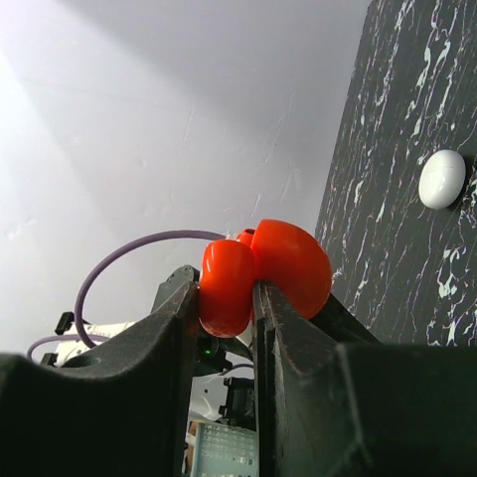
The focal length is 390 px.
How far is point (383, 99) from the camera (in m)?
0.564
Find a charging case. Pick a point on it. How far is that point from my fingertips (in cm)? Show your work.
Where the fingertips would meet: pixel (226, 286), depth ≈ 14.9 cm
Charging case: pixel (442, 180), depth ≈ 31.1 cm
Forward = object depth - fingertip depth = 31.1 - 14.9 = 16.2 cm
Right of the fingertips ≈ 16.4 cm
Down from the fingertips ≈ -6.6 cm
Distance = √(forward² + right² + down²) = √(16.2² + 16.4² + (-6.6)²) = 24.0 cm
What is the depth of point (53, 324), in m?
0.997
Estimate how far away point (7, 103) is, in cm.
85.9
